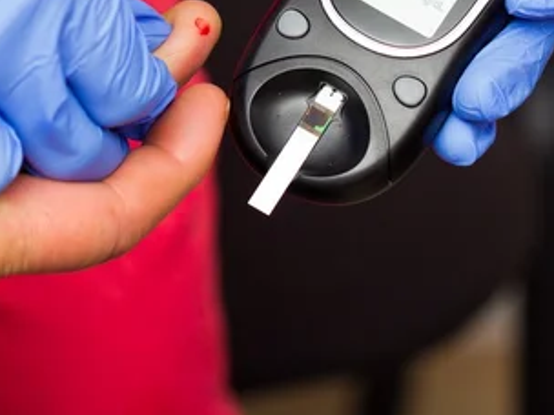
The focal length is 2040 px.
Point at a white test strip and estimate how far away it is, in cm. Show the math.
Pixel: (297, 148)
Endpoints: (257, 210), (334, 90)
Apparent size = √((334 - 257)² + (210 - 90)²) = 143 px
Physical size ≈ 3.3 cm
Depth = focal length × physical size / apparent size = 2040 × 3.3 / 143 = 47.1 cm
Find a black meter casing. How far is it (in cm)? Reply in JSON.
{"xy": [379, 40], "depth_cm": 48.0}
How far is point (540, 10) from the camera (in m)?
0.47
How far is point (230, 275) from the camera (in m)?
0.65
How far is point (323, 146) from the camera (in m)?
0.47
